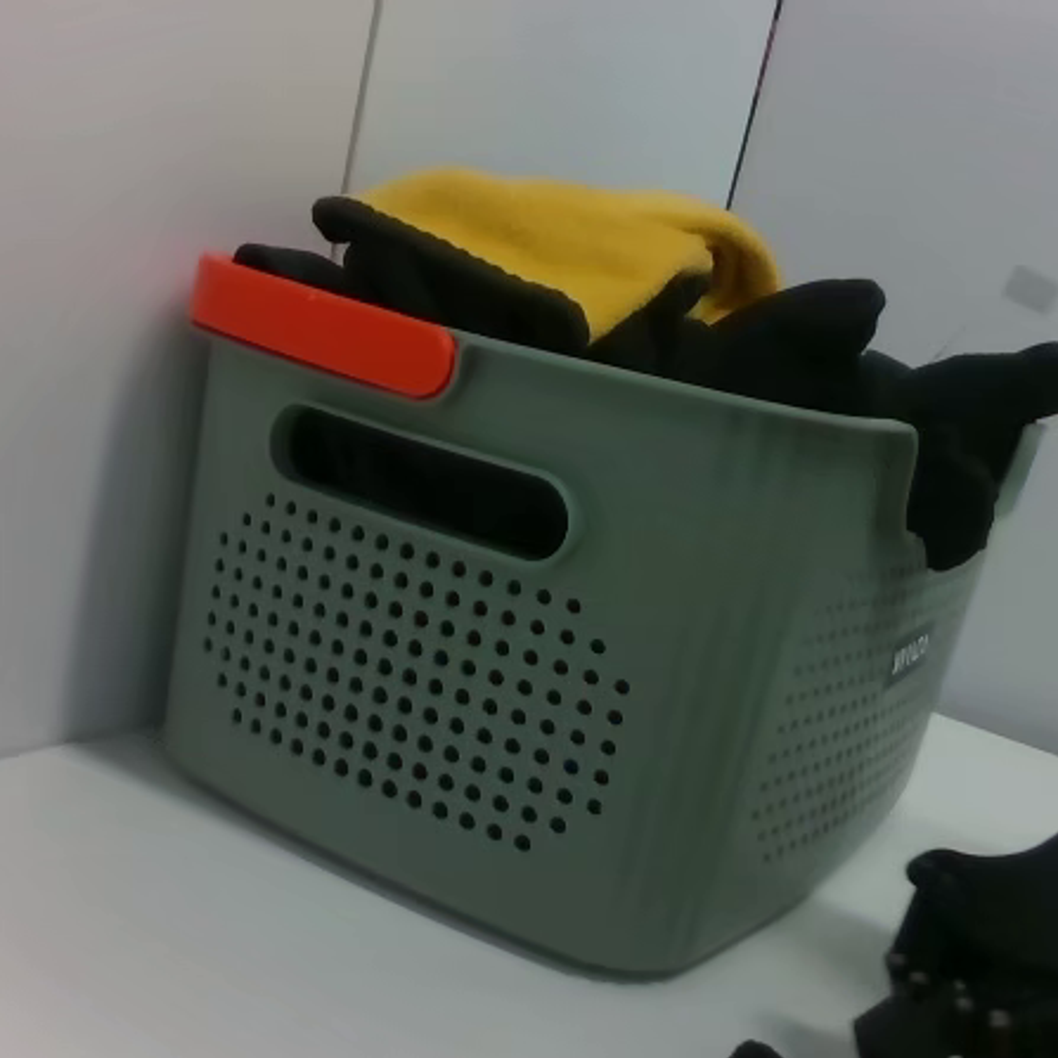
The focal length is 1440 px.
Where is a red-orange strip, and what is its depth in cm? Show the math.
Location: (382, 349)
Edge pixels: (310, 363), (333, 293)
Span in the image = sqrt((333 - 310)^2 + (363 - 293)^2) = 74 px
True span ≈ 2.4 cm
Distance from the camera = focal length * true span / span in the image = 1440 * 2.4 / 74 = 46.7 cm
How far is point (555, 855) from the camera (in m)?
0.463
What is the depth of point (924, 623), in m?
0.563
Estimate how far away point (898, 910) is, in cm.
58.6
